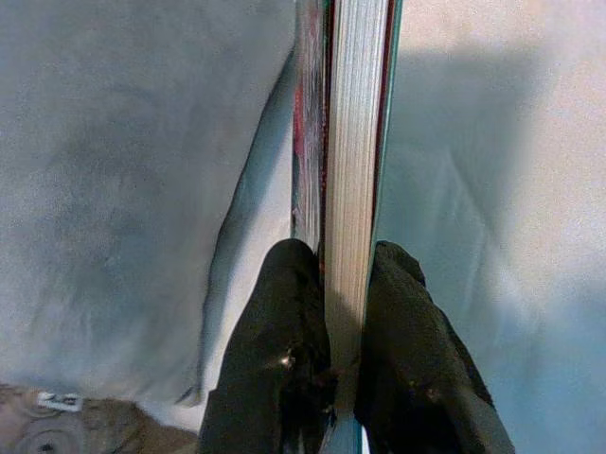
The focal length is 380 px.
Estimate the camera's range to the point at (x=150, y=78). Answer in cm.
19.6
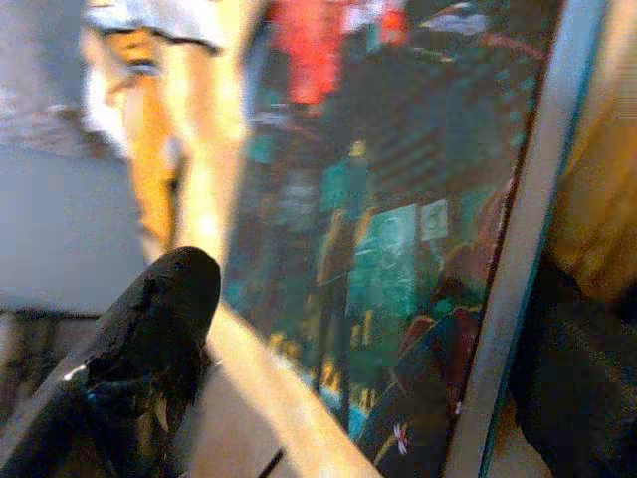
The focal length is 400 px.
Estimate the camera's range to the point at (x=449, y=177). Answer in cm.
8.0
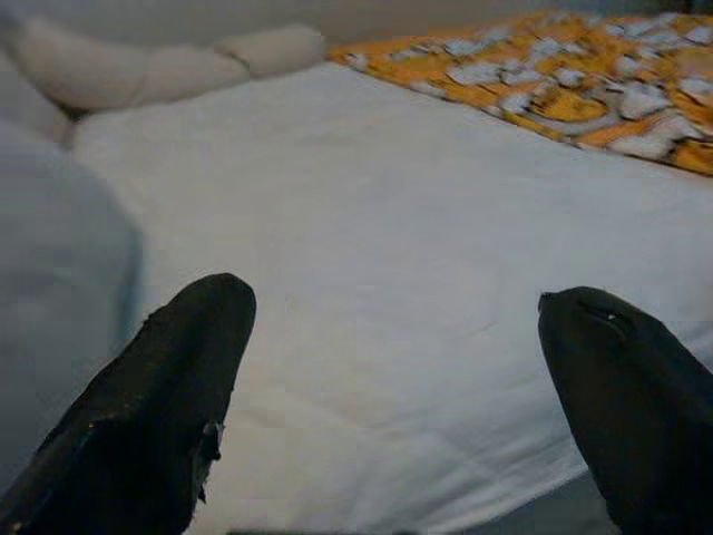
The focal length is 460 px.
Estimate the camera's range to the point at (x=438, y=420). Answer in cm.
34.9
